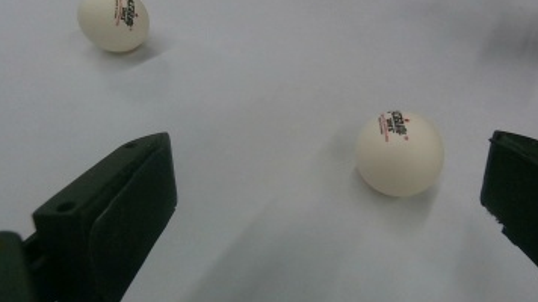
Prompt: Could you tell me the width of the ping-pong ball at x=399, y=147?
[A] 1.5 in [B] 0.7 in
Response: A

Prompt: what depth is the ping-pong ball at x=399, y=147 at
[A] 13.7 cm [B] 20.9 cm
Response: A

